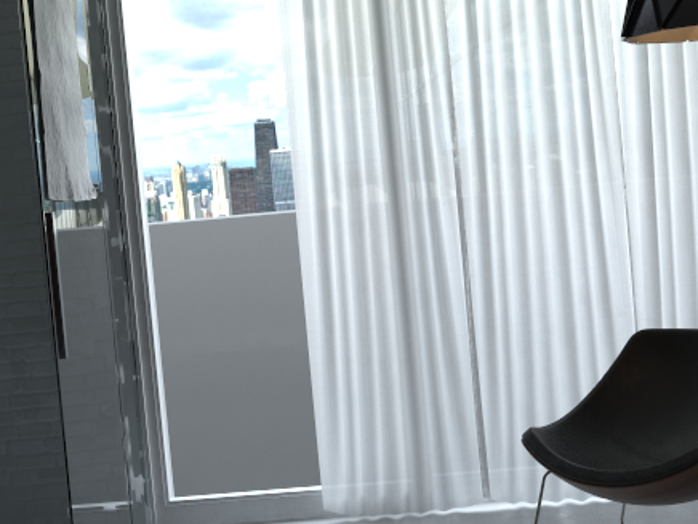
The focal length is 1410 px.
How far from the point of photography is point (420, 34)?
17.2 feet

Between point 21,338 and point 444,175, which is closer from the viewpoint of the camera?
point 21,338

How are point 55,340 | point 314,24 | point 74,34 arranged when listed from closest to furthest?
point 55,340, point 74,34, point 314,24

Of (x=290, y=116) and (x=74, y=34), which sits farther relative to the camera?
(x=290, y=116)

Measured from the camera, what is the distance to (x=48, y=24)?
4.41 metres

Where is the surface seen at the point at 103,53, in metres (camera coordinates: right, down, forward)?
(-0.92, -0.78, 5.26)

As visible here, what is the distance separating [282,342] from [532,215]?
107 centimetres

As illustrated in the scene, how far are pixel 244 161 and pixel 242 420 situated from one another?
39.4 inches

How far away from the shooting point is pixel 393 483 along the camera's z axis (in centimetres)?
531

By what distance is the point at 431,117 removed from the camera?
526cm

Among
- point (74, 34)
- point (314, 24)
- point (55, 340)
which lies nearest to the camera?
point (55, 340)

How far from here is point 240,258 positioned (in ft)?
17.8

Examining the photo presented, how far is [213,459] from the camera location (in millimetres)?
5485

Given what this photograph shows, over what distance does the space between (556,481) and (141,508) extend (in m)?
1.55

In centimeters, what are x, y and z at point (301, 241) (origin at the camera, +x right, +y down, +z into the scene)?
(-18, -8, 528)

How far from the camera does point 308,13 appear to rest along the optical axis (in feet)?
16.9

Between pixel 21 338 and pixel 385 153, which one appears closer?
pixel 21 338

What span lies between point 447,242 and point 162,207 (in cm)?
110

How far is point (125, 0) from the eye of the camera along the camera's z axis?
5.37 meters

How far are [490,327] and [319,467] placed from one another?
0.87 meters

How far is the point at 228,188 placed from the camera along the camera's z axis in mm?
5411

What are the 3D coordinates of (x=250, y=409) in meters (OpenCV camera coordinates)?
(-0.38, 0.57, 5.47)

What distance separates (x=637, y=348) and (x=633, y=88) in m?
1.05
